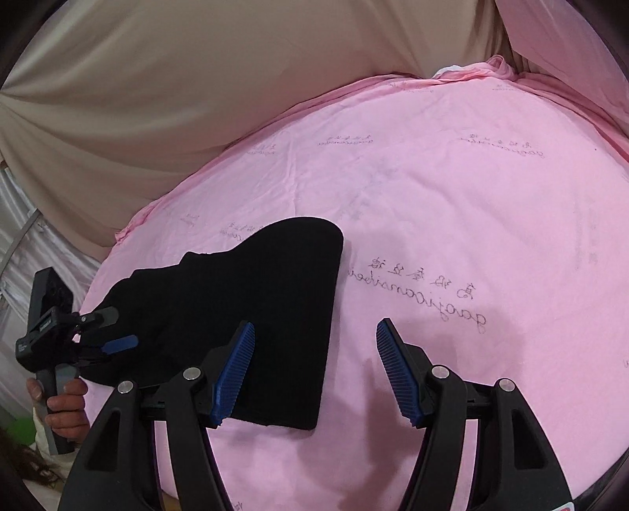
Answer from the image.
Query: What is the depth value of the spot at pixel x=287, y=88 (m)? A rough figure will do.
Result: Approximately 0.43 m
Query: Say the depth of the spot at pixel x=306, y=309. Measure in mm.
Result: Approximately 162 mm
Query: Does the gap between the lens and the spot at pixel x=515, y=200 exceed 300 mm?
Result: No
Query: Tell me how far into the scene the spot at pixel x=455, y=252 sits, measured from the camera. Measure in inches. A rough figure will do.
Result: Approximately 6 in
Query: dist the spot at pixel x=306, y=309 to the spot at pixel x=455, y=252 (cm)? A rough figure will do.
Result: Approximately 12 cm
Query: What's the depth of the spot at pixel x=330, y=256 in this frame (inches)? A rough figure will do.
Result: Approximately 7 in
